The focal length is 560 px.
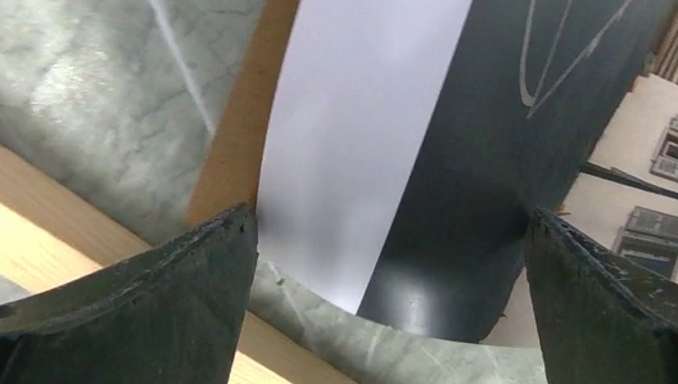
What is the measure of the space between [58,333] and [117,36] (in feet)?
0.277

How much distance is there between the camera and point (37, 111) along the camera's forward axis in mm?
140

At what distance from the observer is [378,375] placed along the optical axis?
0.195m

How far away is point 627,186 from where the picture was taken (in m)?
0.163

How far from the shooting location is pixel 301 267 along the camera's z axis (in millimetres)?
150

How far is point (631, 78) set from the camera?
14.9 centimetres

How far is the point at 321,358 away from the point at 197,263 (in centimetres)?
8.7

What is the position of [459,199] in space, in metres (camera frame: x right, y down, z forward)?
(0.031, 0.002, 0.140)

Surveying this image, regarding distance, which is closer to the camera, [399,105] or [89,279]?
[89,279]

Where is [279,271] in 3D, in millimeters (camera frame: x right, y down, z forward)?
(-17, 23, 170)

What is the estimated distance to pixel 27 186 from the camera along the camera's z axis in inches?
5.43

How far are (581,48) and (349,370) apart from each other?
12.6 cm

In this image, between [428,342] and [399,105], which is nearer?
[399,105]

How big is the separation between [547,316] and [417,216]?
0.039 m

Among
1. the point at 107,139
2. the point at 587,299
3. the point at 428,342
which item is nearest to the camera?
the point at 587,299

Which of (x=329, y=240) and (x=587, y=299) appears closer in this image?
(x=587, y=299)

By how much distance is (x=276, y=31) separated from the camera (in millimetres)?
137

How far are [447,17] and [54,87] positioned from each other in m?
0.094

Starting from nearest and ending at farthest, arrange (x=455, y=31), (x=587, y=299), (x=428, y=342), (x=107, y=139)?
(x=587, y=299), (x=455, y=31), (x=107, y=139), (x=428, y=342)

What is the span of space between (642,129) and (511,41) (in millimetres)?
60

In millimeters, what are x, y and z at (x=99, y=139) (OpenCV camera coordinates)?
(-59, -13, 145)

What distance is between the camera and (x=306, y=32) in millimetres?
130

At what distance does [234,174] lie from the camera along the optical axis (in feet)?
0.498
